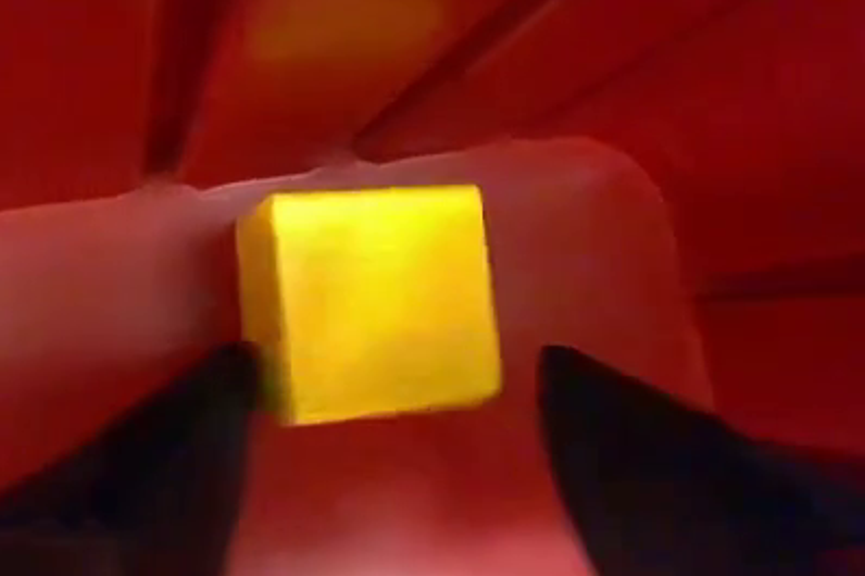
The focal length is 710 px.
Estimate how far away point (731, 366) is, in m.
0.138
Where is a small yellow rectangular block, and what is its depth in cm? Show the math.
Location: (361, 259)
Opposite edges: (354, 192), (380, 414)
Apparent size = √((380 − 354)² + (414 − 192)²) = 224 px
Physical size ≈ 3.3 cm
Distance from the camera = focal length × physical size / apparent size = 710 × 3.3 / 224 = 10.5 cm
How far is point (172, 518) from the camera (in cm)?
7.2
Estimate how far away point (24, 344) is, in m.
0.111
